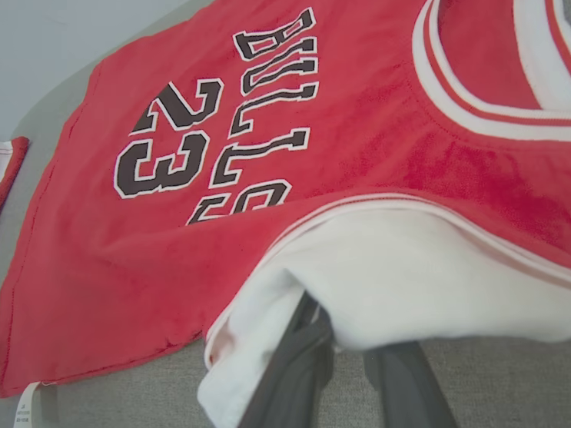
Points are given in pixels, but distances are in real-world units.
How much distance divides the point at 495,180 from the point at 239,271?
127 millimetres

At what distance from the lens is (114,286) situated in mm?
255

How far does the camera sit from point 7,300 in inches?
13.29

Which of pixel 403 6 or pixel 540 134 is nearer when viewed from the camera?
pixel 540 134

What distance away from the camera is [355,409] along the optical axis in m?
0.148

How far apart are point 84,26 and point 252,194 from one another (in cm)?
64.3

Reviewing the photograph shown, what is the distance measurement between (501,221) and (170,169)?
0.203 m

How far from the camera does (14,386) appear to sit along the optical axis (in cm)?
30.3

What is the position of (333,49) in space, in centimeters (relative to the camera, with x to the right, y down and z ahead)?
(2.7, -9.2, 21.5)

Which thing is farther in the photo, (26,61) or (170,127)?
(26,61)

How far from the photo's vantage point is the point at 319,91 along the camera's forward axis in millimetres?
208

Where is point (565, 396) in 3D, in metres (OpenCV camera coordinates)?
(0.093, 0.061, 0.107)

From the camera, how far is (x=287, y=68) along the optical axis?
227 mm

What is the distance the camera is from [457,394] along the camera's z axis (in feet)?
0.415

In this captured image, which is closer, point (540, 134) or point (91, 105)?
point (540, 134)

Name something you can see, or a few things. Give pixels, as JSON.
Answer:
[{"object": "white sleeve", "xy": [423, 283]}]

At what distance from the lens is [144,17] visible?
65.1 centimetres

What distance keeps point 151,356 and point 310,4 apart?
231mm
